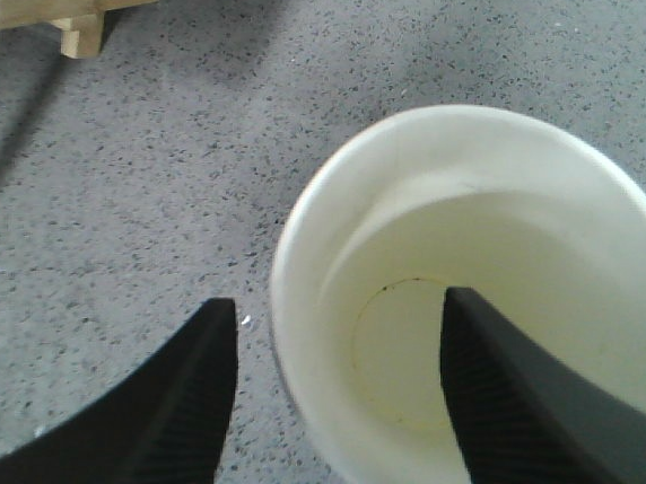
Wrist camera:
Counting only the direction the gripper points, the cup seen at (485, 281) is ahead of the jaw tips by 6.7 centimeters.
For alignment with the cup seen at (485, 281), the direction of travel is right.
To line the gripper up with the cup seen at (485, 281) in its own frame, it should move 5.3 centimeters to the right and 3.0 centimeters down.
